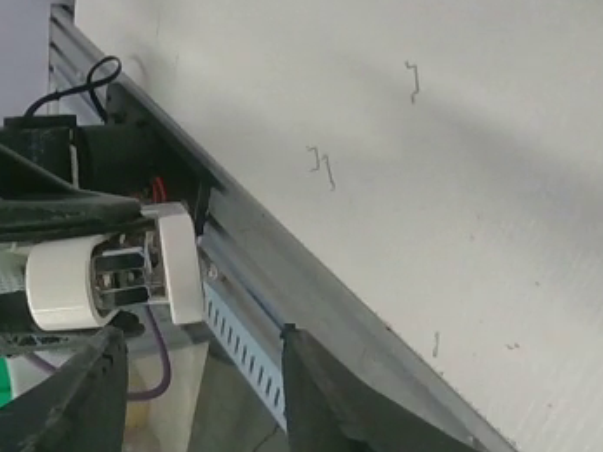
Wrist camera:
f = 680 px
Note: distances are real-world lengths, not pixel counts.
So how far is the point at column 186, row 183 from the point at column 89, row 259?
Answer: about 14.5 inches
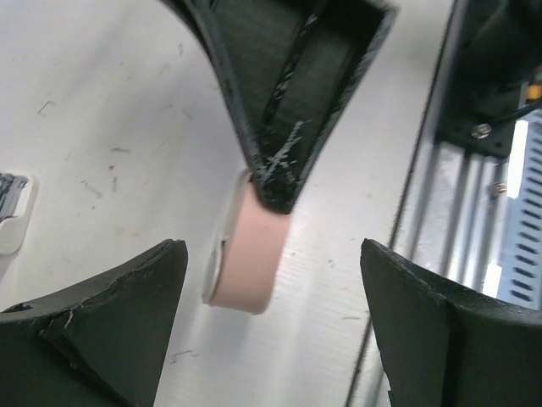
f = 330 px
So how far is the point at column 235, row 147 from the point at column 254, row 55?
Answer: about 6.4 inches
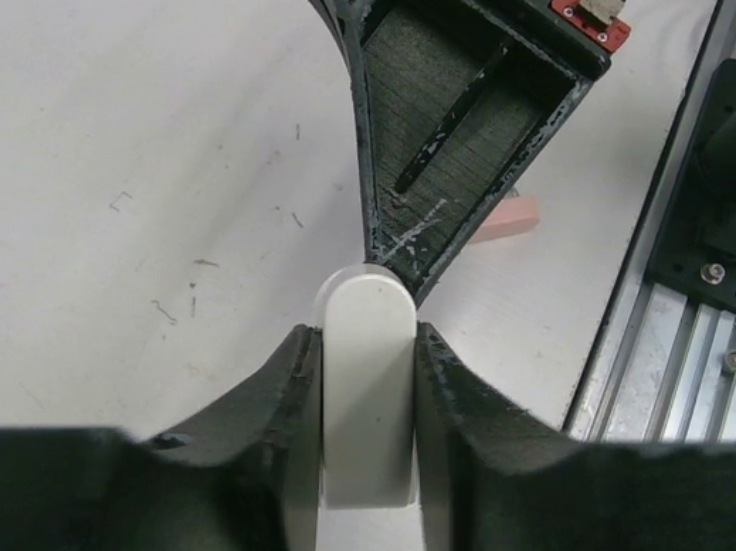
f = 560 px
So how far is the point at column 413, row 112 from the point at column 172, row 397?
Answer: about 9.3 inches
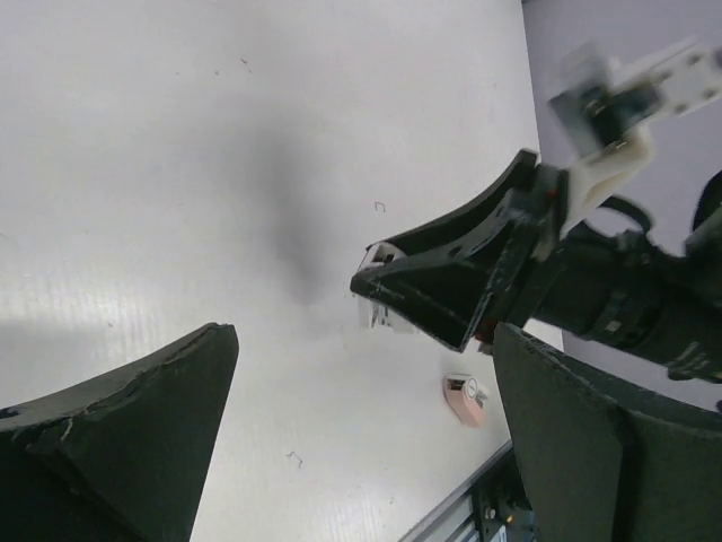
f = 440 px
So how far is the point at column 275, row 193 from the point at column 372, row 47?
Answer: about 8.2 inches
